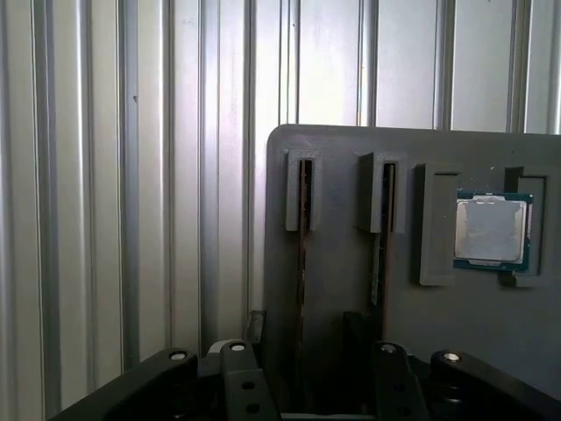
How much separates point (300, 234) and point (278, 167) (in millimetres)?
37

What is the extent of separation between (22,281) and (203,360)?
0.410 feet

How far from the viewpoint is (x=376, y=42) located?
17.3 cm

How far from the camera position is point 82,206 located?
17.3cm

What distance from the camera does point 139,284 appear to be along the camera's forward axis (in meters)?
0.176

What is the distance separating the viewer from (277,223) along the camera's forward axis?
0.559 feet

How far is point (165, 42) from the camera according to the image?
170 mm

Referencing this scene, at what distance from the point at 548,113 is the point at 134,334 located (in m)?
0.243

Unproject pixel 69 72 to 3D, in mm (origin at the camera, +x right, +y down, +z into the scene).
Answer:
(-104, -70, 169)

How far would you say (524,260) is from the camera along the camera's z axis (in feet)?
0.534

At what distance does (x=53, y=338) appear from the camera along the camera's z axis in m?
0.176

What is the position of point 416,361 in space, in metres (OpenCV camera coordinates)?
(0.044, 0.047, 0.111)

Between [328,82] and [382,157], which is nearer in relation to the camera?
[382,157]

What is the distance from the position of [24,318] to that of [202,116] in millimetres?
137

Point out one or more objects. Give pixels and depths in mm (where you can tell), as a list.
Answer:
- ram (304, 238)
- processor (491, 230): 163 mm
- slatted metal table (132, 175): 174 mm

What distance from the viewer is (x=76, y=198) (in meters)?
0.172

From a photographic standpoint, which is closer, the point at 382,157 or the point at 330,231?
the point at 382,157

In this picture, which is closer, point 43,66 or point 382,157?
point 382,157
